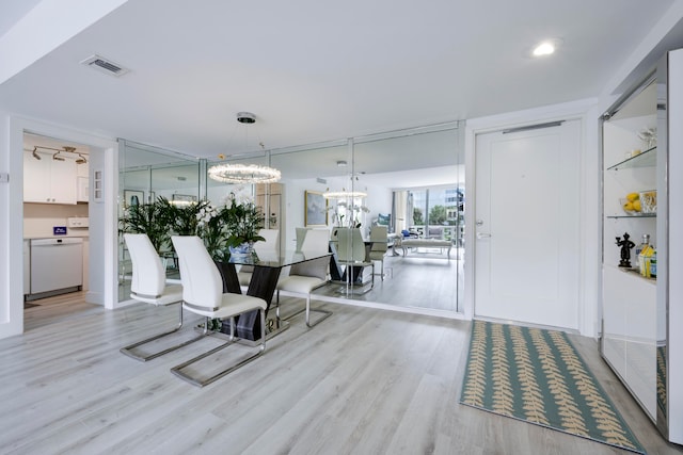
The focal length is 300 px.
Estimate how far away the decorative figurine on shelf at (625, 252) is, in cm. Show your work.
Edges: (625, 232), (630, 267)
Physical size: about 26.5 cm
Size in pixels = sqrt((630 - 625)^2 + (267 - 232)^2) = 35 px
Depth = focal length * physical size / size in pixels = 300 * 26.5 / 35 = 227.1 cm
